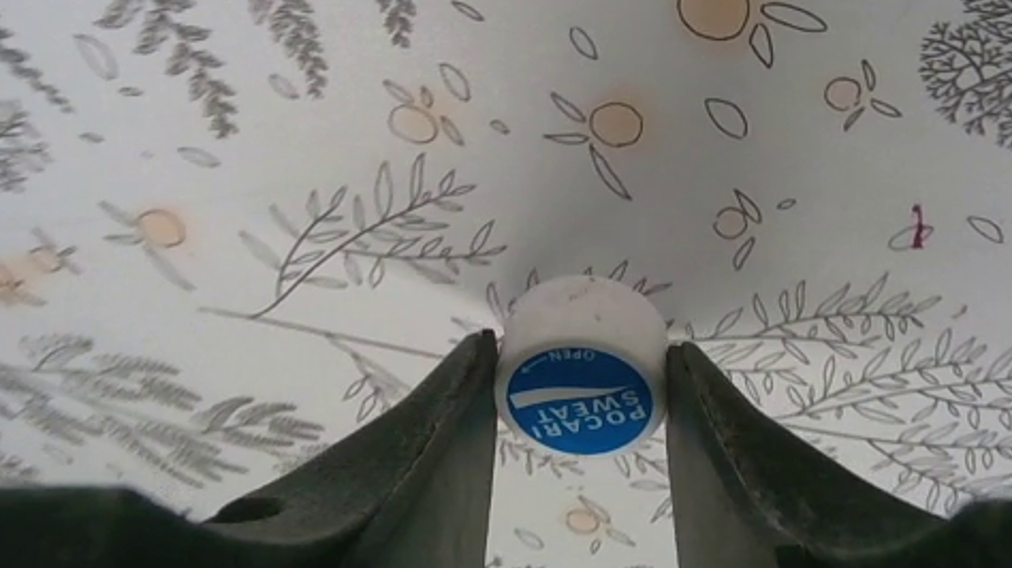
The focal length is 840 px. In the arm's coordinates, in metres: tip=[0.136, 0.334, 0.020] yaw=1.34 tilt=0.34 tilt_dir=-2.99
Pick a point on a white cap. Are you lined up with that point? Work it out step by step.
White cap: pixel (583, 361)
Spot straight below the gripper: (581, 354)
Offset right in the picture ≈ 0.003 m
Offset up in the picture ≈ 0.010 m
Picture right, in the arm's axes = (cos(yaw), sin(yaw)) = (cos(1.34), sin(1.34)) = (0.229, 0.973)
Picture up, in the arm's axes = (-sin(yaw), cos(yaw)) = (-0.973, 0.229)
Move = offset right * picture right + offset up * picture up = 0.003 * (0.229, 0.973) + 0.010 * (-0.973, 0.229) = (-0.009, 0.005) m
New position = tip + move = (0.136, 0.334) + (-0.009, 0.005) = (0.127, 0.339) m
Length of the move = sqrt((-0.009)^2 + 0.005^2) = 0.010 m
Lined up (within 0.02 m)? 0.010 < 0.02, so yes
